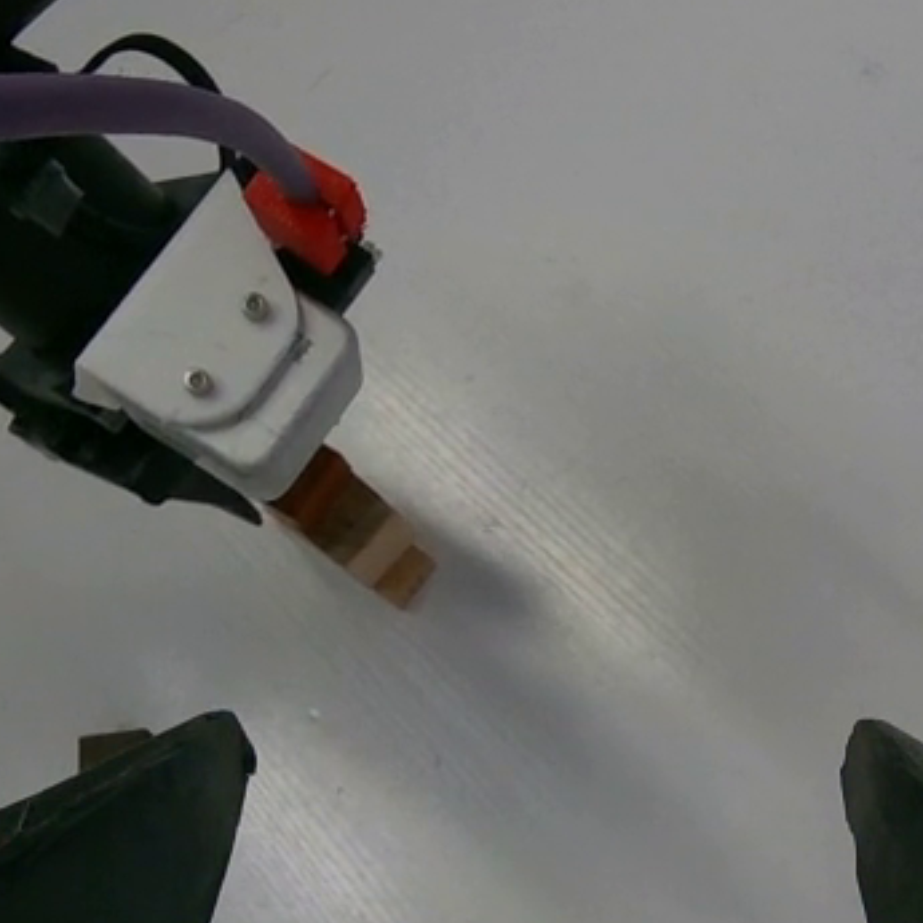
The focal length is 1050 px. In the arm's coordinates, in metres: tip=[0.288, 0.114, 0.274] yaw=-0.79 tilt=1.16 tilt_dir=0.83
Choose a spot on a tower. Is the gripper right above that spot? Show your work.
Tower: pixel (373, 547)
Spot straight below the gripper: (662, 846)
Gap right in the picture ~ -0.106 m
Gap up in the picture ~ 0.111 m
Picture right, in the arm's axes = (cos(yaw), sin(yaw)) = (cos(-0.79), sin(-0.79)) = (0.704, -0.710)
Picture up, in the arm's axes = (-sin(yaw), cos(yaw)) = (0.710, 0.704)
Move = gap right * picture right + gap up * picture up = -0.106 * (0.704, -0.710) + 0.111 * (0.710, 0.704) = (0.004, 0.153) m
Target = tip + move = (0.288, 0.114) + (0.004, 0.153) = (0.292, 0.267) m
Distance to move = sqrt(0.004**2 + 0.153**2) = 0.153 m
Lined up (within 0.02 m)? 0.153 >= 0.02, so no
